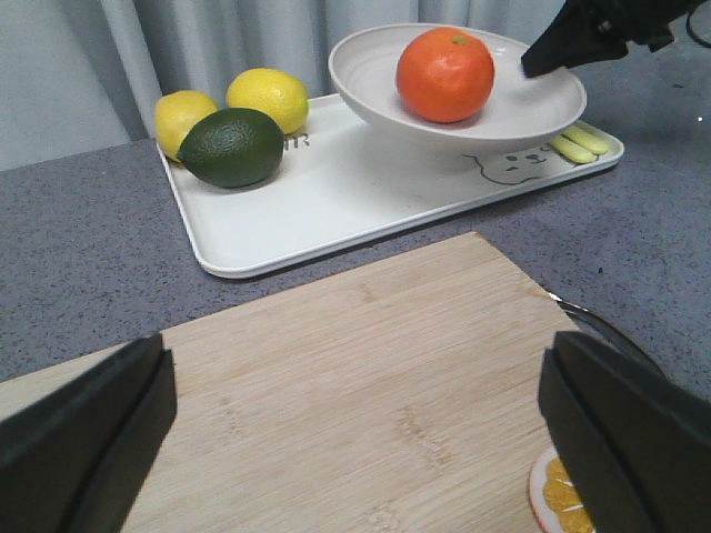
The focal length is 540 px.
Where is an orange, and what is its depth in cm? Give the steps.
Pixel: (446, 67)
Endpoints: (402, 53), (488, 96)
Span in the image = √((488 − 402)² + (96 − 53)²) = 96 px
Physical span ≈ 7.2 cm
Distance = focal length × physical span ÷ span in the image = 540 × 7.2 ÷ 96 = 40.5 cm
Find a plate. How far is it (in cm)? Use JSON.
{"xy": [527, 111], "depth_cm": 44.4}
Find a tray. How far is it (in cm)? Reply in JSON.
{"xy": [351, 185], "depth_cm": 46.7}
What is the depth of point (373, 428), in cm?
25.6
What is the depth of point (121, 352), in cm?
8.6
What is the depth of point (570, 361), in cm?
9.3
